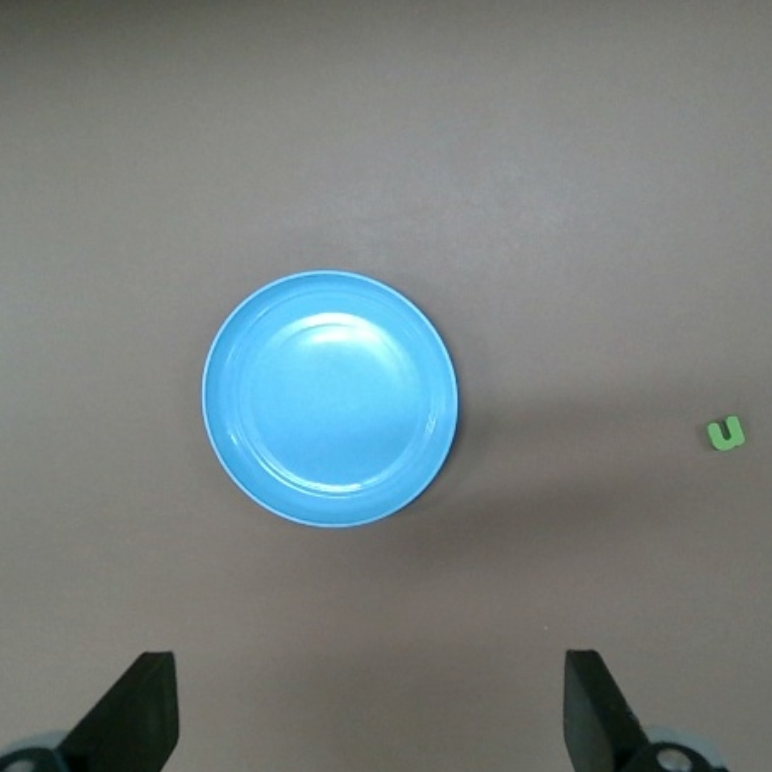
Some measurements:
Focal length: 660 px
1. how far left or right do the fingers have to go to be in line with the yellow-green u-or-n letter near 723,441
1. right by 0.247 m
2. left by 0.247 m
1. right by 0.247 m
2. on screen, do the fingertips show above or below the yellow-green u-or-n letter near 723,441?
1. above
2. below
2. below
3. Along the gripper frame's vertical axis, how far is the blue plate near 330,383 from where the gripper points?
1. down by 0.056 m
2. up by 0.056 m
2. up by 0.056 m
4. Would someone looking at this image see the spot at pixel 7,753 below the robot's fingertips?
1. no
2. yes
2. yes
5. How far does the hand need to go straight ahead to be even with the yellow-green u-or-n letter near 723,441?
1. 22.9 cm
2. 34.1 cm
2. 34.1 cm
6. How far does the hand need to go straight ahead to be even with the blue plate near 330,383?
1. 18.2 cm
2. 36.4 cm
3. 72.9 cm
2. 36.4 cm
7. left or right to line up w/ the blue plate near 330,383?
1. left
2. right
1. left
